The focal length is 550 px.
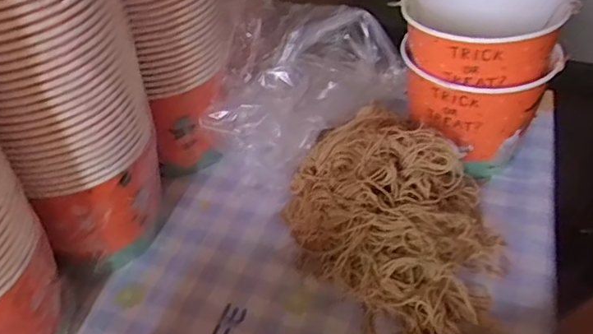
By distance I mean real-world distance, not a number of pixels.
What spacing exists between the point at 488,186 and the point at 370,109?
0.546 feet

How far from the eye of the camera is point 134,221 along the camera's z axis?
22.34 inches

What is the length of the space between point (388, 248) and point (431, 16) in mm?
342

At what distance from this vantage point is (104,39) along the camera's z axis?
44.9 cm

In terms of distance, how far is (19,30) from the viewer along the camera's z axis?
15.26 inches

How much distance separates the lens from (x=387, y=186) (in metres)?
0.564

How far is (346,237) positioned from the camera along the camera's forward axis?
551mm

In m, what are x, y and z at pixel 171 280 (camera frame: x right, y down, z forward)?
(-0.133, 0.120, 0.576)

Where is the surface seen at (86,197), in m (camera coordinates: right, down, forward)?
(-0.195, 0.028, 0.501)

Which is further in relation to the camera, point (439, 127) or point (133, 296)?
point (439, 127)

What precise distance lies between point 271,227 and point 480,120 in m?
0.256

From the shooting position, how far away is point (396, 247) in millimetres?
536

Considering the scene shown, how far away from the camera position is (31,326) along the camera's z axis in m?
0.462

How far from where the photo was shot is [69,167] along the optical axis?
18.66 inches

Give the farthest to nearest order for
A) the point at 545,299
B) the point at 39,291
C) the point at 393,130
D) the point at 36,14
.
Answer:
the point at 393,130 → the point at 545,299 → the point at 39,291 → the point at 36,14

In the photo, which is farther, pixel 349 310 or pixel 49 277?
pixel 349 310

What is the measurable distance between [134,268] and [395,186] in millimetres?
294

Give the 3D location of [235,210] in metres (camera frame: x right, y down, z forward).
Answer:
(-0.073, 0.051, 0.651)

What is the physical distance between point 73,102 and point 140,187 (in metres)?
0.141

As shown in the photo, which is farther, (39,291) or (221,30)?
(221,30)

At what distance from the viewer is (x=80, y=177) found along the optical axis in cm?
48.3

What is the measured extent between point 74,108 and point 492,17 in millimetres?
550

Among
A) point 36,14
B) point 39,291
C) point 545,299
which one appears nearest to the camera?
point 36,14
